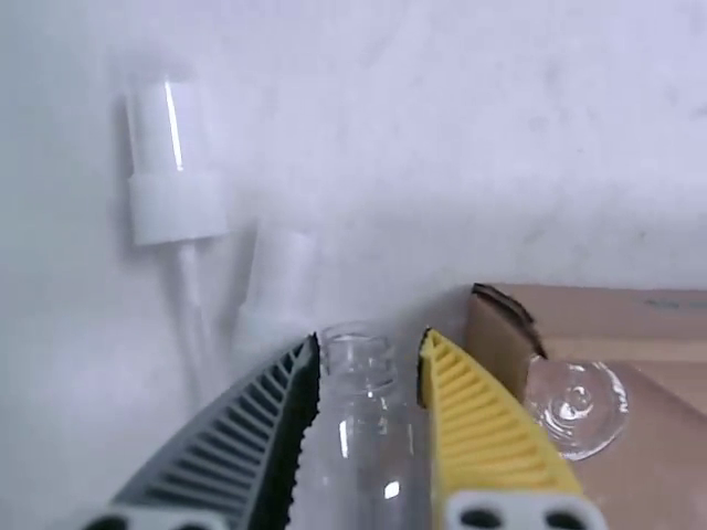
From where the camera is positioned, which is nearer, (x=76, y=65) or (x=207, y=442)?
(x=207, y=442)

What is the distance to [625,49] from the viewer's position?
0.458 ft

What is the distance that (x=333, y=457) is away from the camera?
14.8 cm

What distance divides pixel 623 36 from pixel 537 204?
51mm

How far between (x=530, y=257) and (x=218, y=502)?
11.3cm

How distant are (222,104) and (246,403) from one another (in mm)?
82

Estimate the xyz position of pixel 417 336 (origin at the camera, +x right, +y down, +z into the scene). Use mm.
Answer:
(23, 24, 156)

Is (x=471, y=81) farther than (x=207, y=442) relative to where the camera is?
Yes

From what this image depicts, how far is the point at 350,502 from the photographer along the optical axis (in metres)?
0.150

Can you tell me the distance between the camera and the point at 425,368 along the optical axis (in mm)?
115

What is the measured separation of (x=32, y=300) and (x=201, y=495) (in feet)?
0.334

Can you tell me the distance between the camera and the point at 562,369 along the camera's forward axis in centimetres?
14.0

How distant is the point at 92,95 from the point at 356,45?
7.3 cm

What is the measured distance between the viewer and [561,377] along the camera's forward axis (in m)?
0.140

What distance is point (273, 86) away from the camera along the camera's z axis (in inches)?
5.45

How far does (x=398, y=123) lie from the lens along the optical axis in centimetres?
14.2

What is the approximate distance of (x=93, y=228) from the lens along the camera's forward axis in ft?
0.472

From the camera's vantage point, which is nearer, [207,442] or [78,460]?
[207,442]

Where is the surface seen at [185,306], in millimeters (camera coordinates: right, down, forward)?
(-47, 14, 150)

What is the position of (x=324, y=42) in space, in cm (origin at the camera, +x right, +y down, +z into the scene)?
(-0.5, -5.9, 13.7)

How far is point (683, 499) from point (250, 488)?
0.146m
